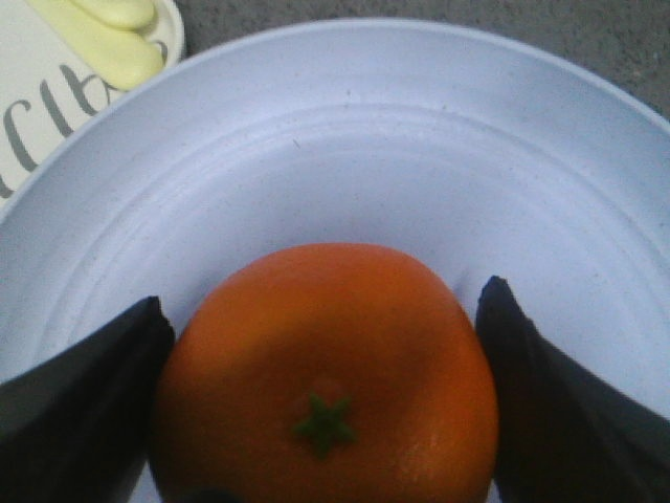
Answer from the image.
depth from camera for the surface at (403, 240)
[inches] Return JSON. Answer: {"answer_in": 6.2}
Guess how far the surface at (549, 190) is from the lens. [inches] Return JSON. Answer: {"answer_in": 6.2}
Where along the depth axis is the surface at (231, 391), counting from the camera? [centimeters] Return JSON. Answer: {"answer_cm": 8.7}
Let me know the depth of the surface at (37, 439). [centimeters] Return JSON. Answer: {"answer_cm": 6.8}
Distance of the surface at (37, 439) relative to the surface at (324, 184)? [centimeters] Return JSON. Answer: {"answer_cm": 11.0}
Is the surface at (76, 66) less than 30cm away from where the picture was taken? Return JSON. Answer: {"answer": true}
